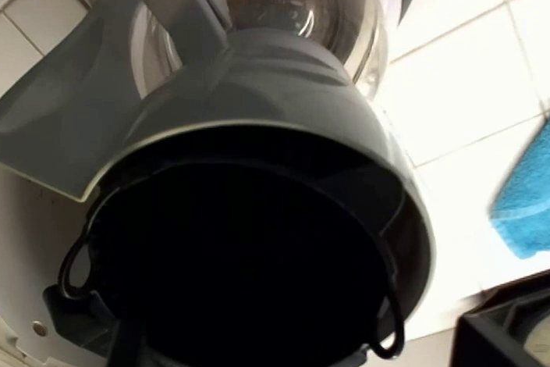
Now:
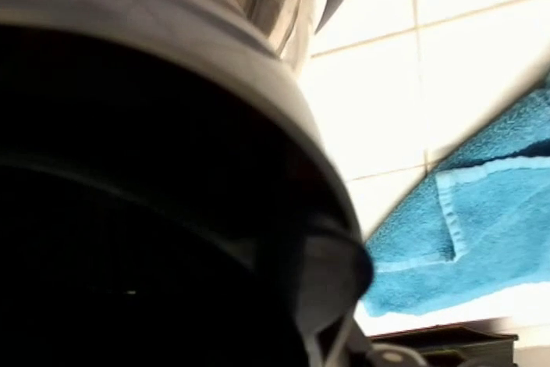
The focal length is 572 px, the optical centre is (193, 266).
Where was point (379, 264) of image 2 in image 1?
[518, 209]
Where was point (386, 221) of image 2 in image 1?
[515, 171]
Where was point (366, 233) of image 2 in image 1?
[497, 185]
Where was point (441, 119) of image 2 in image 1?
[549, 71]
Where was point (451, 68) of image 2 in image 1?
[547, 26]
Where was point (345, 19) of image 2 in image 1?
[437, 14]
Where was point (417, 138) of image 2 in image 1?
[529, 92]
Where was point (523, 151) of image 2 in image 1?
out of view
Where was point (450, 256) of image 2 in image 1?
out of view
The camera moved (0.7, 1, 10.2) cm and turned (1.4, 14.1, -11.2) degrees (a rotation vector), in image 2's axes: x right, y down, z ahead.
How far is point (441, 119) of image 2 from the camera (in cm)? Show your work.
In image 1: (549, 71)
Lens distortion: small
Corrected for the turn = (549, 71) rotated by (-1.4, -14.1, 11.2) degrees = (401, 159)
Parallax in x = 401 - 441 = -40 px
Pixels from centre = 401 - 193 = 208 px
Depth = (focal length · move right - pixels from centre · move ahead) / parallax = (572 · 0.7 - 208 · 10.2) / (-40) = (400.4 - 2121.6) / (-40) = -1721.2 / (-40) = 43.0 cm
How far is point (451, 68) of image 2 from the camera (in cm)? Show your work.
In image 1: (547, 26)
Lens distortion: small
Corrected for the turn = (547, 26) rotated by (-1.4, -14.1, 11.2) degrees = (406, 120)
Parallax in y = 120 - 68 = 52 px
Pixels from centre = 120 - 266 = -146 px
Depth = (focal length · move down - pixels from centre · move ahead) / parallax = (572 · 1 - (-146) · 10.2) / 52 = (572 - (-1489.2)) / 52 = 2061.2 / 52 = 39.6 cm
